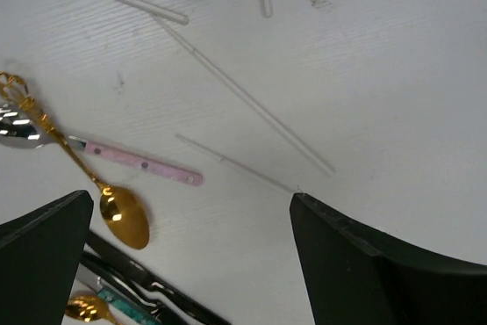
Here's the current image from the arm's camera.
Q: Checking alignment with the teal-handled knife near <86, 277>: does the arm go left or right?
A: left
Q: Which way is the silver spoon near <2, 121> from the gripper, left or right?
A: left
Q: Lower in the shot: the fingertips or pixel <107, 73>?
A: the fingertips
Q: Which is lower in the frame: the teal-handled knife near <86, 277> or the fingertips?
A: the teal-handled knife near <86, 277>
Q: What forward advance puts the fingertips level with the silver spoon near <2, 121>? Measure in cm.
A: 13.2
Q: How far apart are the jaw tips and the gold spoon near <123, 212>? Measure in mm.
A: 191
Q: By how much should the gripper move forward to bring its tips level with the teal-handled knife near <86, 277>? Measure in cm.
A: 5.1
